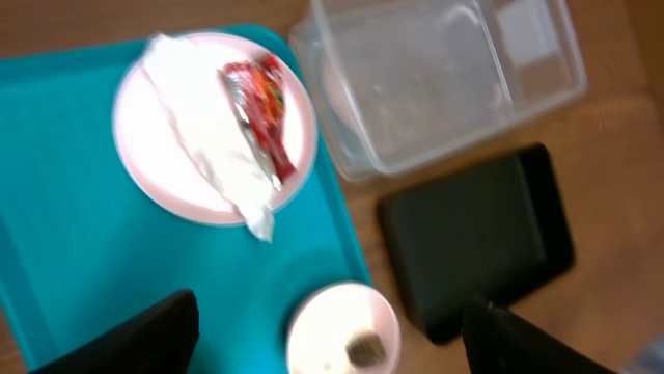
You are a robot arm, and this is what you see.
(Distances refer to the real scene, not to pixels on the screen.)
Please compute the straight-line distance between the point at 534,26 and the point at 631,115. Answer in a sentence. The point at 534,26 and the point at 631,115 are 14.0 in apart.
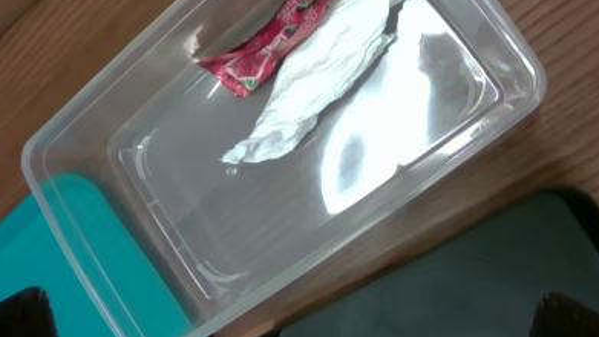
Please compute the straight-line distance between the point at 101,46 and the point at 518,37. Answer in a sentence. The point at 101,46 and the point at 518,37 are 14.3 in apart.
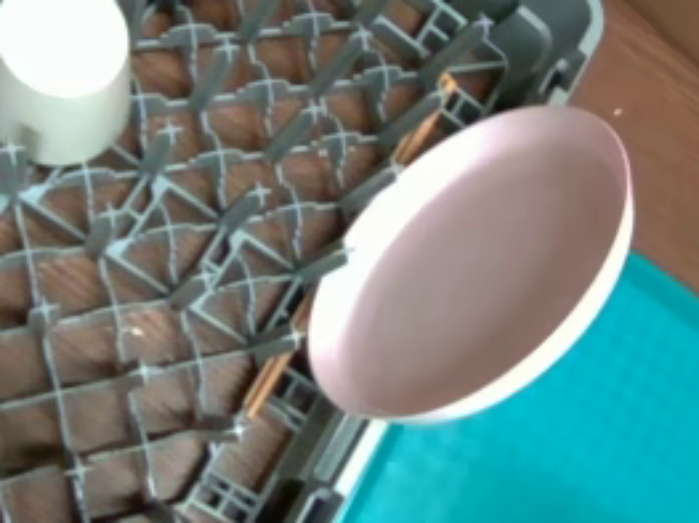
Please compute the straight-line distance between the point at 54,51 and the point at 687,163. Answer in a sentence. The point at 54,51 and the point at 687,163 are 18.2 in apart.
